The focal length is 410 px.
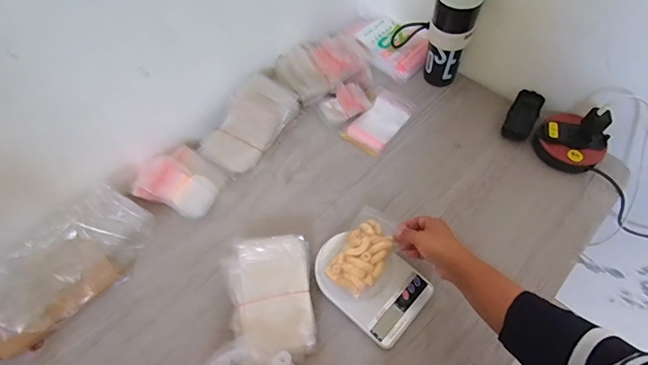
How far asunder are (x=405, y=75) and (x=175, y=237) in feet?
1.87

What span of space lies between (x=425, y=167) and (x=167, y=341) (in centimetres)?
54.4

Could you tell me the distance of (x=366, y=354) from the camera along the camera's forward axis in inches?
24.49

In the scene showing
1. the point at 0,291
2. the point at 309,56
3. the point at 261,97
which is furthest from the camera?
the point at 309,56

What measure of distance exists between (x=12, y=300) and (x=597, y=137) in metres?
1.00

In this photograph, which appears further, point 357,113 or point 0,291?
point 357,113

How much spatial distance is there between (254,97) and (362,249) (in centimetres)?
36.0

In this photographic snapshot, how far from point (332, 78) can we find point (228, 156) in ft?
0.89

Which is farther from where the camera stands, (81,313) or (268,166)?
(268,166)

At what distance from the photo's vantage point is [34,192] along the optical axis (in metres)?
0.64

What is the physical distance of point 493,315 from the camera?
0.51 m

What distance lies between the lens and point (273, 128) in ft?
2.56

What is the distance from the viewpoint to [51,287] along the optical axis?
0.63m

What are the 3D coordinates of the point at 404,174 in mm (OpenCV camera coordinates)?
(155, -16, 779)

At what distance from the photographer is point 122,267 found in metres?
0.70

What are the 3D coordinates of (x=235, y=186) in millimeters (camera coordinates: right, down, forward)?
(-168, 7, 771)

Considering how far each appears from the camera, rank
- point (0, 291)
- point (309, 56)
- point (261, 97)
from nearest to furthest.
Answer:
point (0, 291)
point (261, 97)
point (309, 56)

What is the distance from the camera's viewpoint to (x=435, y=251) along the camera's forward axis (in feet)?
1.86

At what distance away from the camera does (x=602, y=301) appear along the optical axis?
112.6 cm

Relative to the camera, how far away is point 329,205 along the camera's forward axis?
2.493ft

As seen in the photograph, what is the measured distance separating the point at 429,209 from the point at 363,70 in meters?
0.33

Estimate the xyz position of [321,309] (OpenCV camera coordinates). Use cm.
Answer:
(-0.4, 20.5, 65.4)
